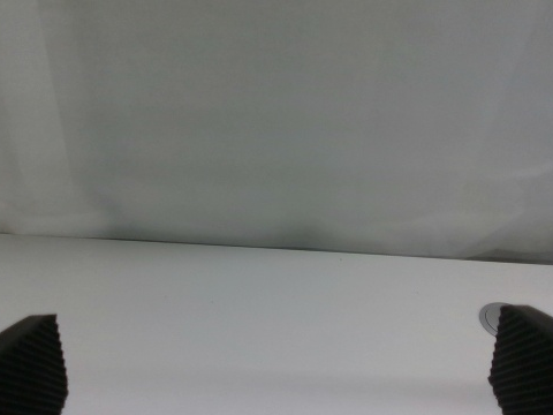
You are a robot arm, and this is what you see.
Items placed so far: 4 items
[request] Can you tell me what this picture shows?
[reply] Two dark, ridged gripper fingers reach in at the lower corners over an empty pale surface with a plain grey backdrop behind it.
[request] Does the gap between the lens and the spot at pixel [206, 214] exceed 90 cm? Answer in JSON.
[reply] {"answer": false}
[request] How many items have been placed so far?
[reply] So far, 4 items have been placed.
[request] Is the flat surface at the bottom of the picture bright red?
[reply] No, it's white.
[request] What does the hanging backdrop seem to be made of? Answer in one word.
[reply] Fabric
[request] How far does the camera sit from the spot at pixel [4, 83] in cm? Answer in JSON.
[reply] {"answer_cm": 54.9}
